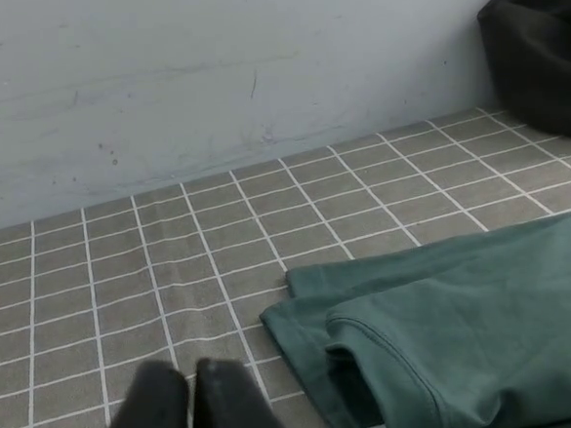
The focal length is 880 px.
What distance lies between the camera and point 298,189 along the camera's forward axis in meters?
0.75

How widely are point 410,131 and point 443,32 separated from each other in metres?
0.09

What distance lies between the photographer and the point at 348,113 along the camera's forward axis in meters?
0.81

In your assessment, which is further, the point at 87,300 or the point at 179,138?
the point at 179,138

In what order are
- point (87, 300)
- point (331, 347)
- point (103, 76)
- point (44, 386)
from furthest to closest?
point (103, 76)
point (87, 300)
point (44, 386)
point (331, 347)

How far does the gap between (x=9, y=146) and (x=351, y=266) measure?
0.34m

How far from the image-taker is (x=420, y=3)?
0.78 m

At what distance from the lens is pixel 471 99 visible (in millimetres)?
838

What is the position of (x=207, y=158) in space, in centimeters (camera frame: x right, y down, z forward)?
(-7.1, -5.1, 80.5)

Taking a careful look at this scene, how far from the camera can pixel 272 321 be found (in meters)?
0.58

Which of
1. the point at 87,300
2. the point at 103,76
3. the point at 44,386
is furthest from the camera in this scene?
the point at 103,76

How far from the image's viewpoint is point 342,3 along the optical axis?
76.6 centimetres

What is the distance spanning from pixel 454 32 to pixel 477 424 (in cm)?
47.1

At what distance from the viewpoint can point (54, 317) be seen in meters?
0.64

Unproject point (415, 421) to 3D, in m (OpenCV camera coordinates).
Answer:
(0.058, 0.095, 0.414)

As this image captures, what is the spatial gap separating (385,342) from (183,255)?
0.28 meters

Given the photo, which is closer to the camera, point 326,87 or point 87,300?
point 87,300

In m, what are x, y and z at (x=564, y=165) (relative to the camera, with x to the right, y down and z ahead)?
(0.209, -0.037, 0.702)

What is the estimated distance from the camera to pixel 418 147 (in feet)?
2.56

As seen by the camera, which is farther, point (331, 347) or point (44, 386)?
point (44, 386)

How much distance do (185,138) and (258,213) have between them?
0.373ft

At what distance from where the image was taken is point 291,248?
667 millimetres

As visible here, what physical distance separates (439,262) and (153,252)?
0.23 metres
